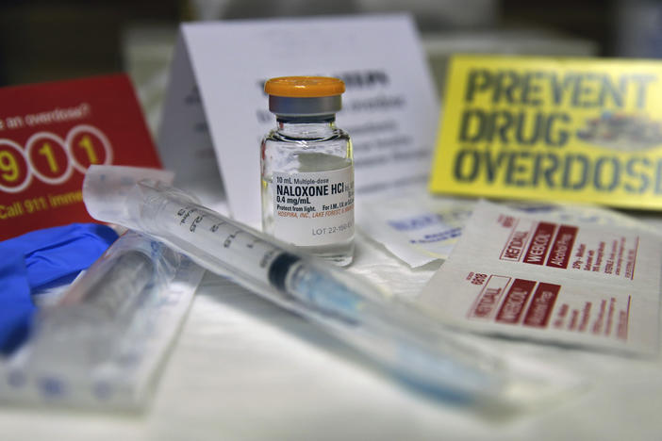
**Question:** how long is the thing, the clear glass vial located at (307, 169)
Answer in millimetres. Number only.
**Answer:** 48

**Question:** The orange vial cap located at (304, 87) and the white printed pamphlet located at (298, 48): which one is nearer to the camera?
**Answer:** orange vial cap

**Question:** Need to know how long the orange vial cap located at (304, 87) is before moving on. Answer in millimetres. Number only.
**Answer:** 21

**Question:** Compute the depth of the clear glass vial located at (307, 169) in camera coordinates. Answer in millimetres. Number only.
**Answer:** 254

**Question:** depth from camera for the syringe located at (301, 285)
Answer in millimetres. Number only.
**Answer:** 224

